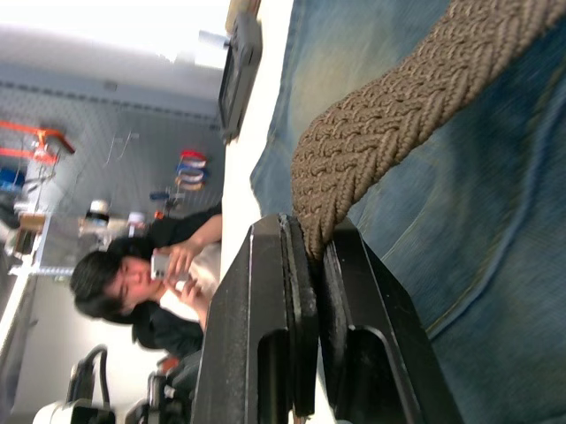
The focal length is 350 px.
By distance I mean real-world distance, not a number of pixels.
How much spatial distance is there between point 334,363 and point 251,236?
0.029 metres

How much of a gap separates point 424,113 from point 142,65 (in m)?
1.016

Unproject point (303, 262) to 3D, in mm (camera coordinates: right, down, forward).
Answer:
(4, 11, 68)

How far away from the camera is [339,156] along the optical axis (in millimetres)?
75

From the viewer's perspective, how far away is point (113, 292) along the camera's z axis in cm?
93.1

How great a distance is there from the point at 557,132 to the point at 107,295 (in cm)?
103.1

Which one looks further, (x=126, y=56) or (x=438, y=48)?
(x=126, y=56)

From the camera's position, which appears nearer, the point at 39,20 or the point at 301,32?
the point at 301,32

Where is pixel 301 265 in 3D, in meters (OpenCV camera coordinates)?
(0.003, 0.011, 0.067)

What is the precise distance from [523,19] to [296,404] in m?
0.086

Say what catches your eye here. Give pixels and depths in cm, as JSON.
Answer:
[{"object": "belt", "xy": [380, 115], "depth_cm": 7.3}]

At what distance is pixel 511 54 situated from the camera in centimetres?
6.8

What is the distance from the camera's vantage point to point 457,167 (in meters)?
0.121

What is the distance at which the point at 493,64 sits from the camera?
2.68 inches

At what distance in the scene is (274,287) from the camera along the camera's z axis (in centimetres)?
6.1

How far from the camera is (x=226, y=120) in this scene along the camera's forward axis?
0.663m

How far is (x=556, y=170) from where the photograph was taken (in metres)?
0.086
